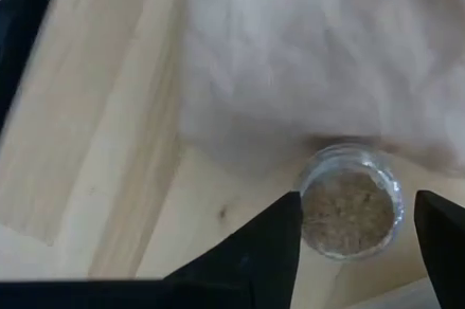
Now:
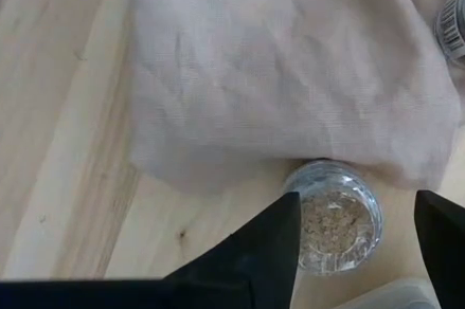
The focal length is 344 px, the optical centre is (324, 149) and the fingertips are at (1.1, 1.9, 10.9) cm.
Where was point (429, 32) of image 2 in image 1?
out of view
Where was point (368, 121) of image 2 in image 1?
[419, 98]
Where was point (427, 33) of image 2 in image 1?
out of view
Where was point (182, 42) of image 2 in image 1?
[233, 11]
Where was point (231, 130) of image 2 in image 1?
[276, 105]
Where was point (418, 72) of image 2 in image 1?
out of view
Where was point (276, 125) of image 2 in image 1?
[323, 99]
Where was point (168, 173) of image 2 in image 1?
[213, 147]
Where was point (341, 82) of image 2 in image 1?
[392, 55]
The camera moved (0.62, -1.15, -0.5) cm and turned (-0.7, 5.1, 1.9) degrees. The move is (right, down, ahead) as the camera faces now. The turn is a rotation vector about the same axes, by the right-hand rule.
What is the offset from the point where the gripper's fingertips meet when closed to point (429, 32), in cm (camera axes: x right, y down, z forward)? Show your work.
Same point in image 1: out of view, so can't triangulate
Depth ~ 14.4 cm
Right of the camera = (x - centre x) * depth / focal length = (429 - 324) * 14.4 / 344 = 4.4 cm
Down from the camera = (y - centre y) * depth / focal length = (32 - 149) * 14.4 / 344 = -4.9 cm
From the fingertips = (right, down, depth) - fingertips = (4.4, -4.9, 14.4) - (1.1, 1.9, 10.9) = (3.3, -6.8, 3.5) cm
If I closed now, would that point be between the fingertips? no
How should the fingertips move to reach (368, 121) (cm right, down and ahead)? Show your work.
Same point in image 1: (419, 98)
Lens distortion: small
Corrected for the turn = (419, 98) rotated by (0.7, -5.1, -1.9) degrees = (385, 92)
Shift in y = 92 - 121 = -29 px
Pixels from centre = 92 - 149 = -57 px
Depth = (focal length * move down - pixels from centre * move ahead) / shift = (344 * (-1.15) - (-57) * (-0.5)) / (-29) = (-395.6 - 28.5) / (-29) = -424.1 / (-29) = 14.6 cm
Right of the camera = (x - centre x) * depth / focal length = (368 - 324) * 14.6 / 344 = 1.9 cm
Down from the camera = (y - centre y) * depth / focal length = (121 - 149) * 14.6 / 344 = -1.2 cm
From the fingertips = (right, down, depth) - fingertips = (1.9, -1.2, 14.6) - (1.1, 1.9, 10.9) = (0.8, -3.1, 3.7) cm
If I closed now, would that point be between the fingertips? no
